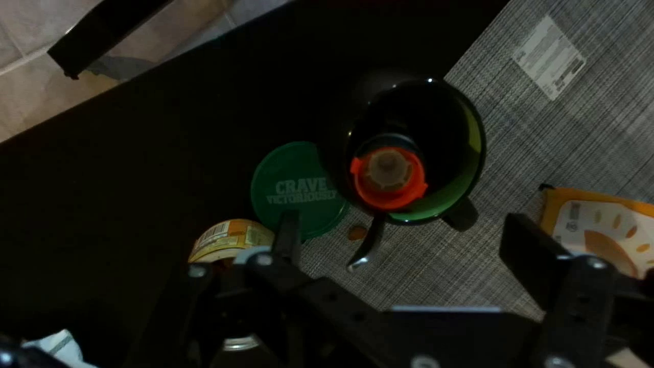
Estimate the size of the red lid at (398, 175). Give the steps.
Actual size ~ 4.0 cm
Edges: (355, 188), (424, 168)
Size in the image = sqrt((424 - 355)**2 + (188 - 168)**2) = 72 px
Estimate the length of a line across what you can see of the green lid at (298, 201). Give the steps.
Actual size ~ 8.9 cm
Edges: (270, 153), (317, 235)
Size in the image = sqrt((317 - 270)**2 + (235 - 153)**2) = 95 px
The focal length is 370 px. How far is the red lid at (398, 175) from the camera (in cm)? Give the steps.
Distance from the camera = focal length * actual size / size in the image = 370 * 4.0 / 72 = 20.6 cm
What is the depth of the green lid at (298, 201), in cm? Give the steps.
Distance from the camera = focal length * actual size / size in the image = 370 * 8.9 / 95 = 34.7 cm
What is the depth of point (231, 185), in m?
0.329
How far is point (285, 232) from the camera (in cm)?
13.6
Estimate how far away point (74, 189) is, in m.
0.307
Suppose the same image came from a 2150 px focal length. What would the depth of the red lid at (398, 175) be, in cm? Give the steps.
Distance from the camera = focal length * actual size / size in the image = 2150 * 4.0 / 72 = 119.4 cm
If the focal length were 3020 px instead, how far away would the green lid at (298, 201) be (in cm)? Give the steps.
Distance from the camera = focal length * actual size / size in the image = 3020 * 8.9 / 95 = 282.9 cm
